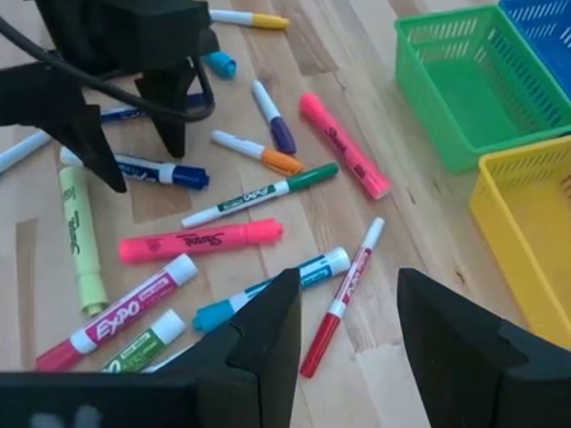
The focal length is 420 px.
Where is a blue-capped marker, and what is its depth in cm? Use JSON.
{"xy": [162, 172], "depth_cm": 33.9}
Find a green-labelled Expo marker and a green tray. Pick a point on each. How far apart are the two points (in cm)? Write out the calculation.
Green-labelled Expo marker: at (296, 184), depth ≈ 34.7 cm
Green tray: at (488, 99), depth ≈ 41.4 cm
Difference in the image plane ≈ 21.1 cm
Depth difference = 41.4 − 34.7 = 6.7 cm
Total distance = √(difference in the image plane² + depth difference²) = √(21.1² + 6.7²) = 22.1 cm
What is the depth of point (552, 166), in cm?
35.1
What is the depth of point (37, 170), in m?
0.34
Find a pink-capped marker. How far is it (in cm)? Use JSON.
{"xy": [63, 356], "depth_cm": 26.9}
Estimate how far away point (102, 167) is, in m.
0.29
